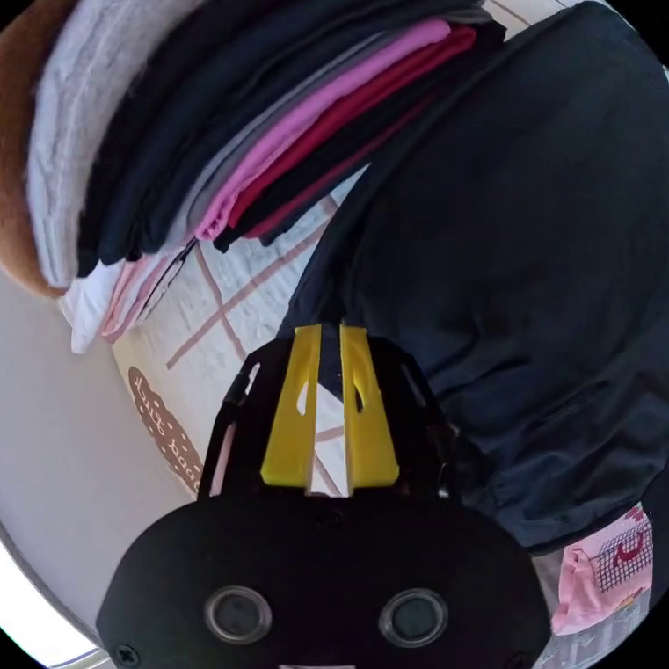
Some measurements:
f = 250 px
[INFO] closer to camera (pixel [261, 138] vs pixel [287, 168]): pixel [261, 138]
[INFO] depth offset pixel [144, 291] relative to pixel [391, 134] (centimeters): 19.0
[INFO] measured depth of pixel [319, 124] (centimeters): 14.4
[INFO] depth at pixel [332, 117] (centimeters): 14.1
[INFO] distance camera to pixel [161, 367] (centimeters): 47.0
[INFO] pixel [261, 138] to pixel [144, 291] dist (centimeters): 38.0
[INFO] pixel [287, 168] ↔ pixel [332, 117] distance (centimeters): 5.6
